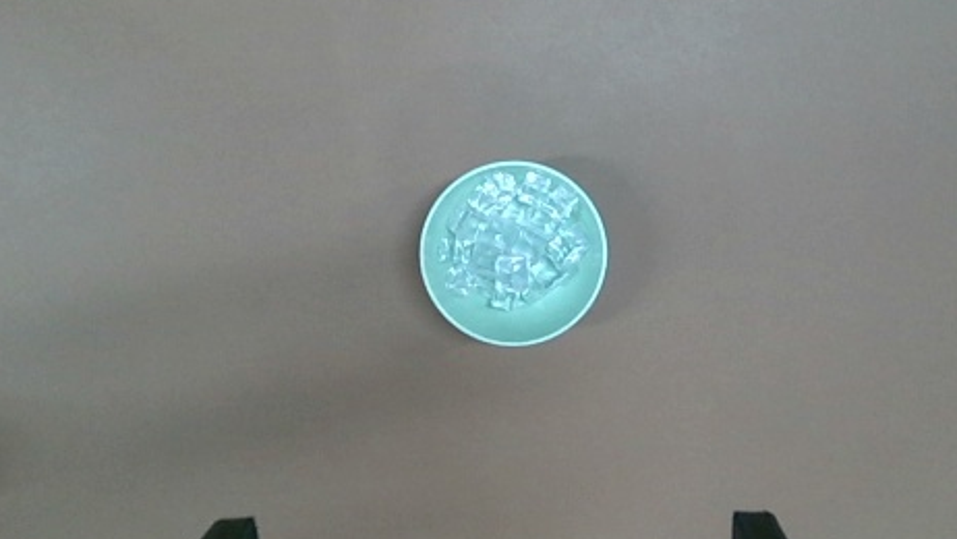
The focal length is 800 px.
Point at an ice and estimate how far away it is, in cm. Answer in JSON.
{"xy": [512, 247], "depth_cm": 59.9}
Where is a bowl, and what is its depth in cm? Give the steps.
Pixel: (516, 324)
Opposite edges: (419, 254), (607, 254)
Span in the image = 607 - 419 = 188 px
Real span ≈ 13.7 cm
Distance from the camera = focal length * real span / span in the image = 800 * 13.7 / 188 = 58.3 cm
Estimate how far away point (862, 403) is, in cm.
65.7
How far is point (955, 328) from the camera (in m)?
0.65
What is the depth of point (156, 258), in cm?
62.1
